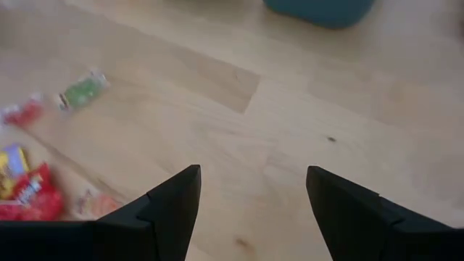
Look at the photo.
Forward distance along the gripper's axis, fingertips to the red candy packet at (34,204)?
About 12.2 cm, forward only.
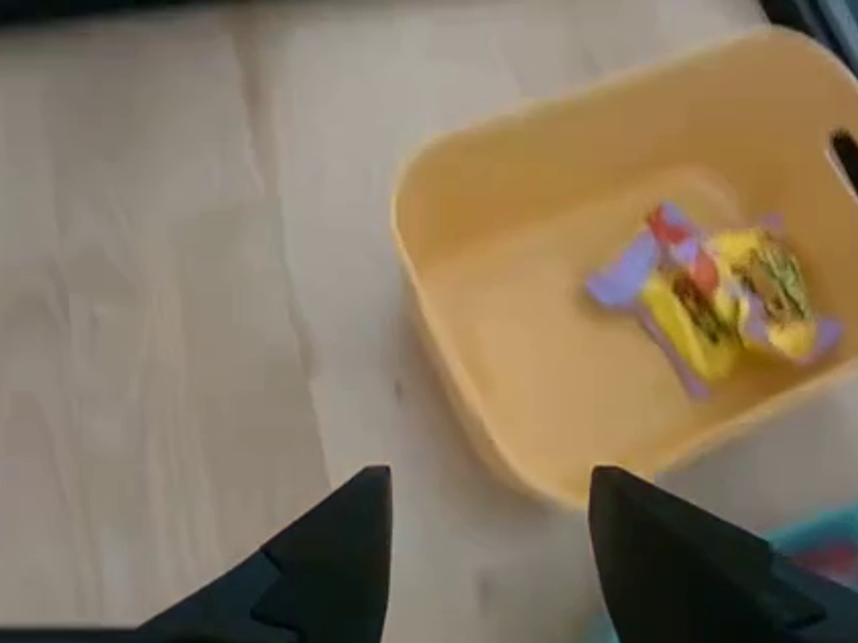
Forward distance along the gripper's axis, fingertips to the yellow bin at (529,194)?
About 20.6 cm, forward only.
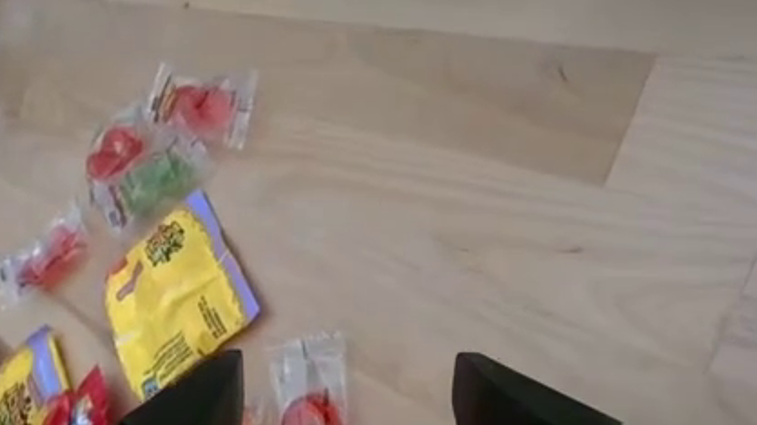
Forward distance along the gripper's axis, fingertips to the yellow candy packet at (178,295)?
About 16.1 cm, forward only.
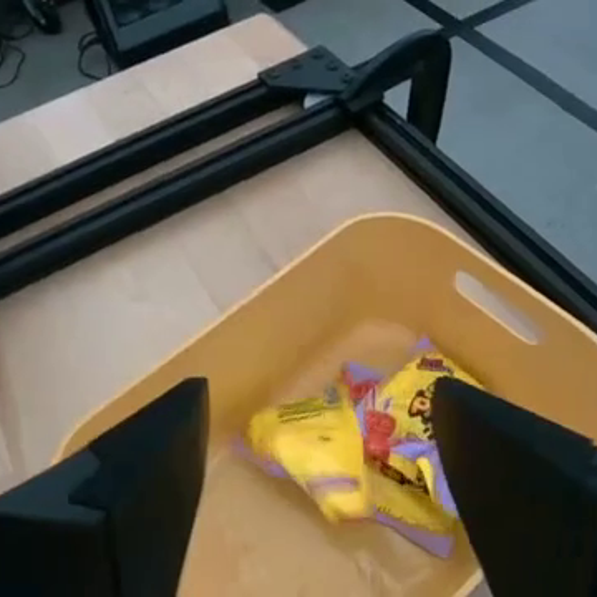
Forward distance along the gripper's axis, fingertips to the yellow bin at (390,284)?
About 16.8 cm, forward only.
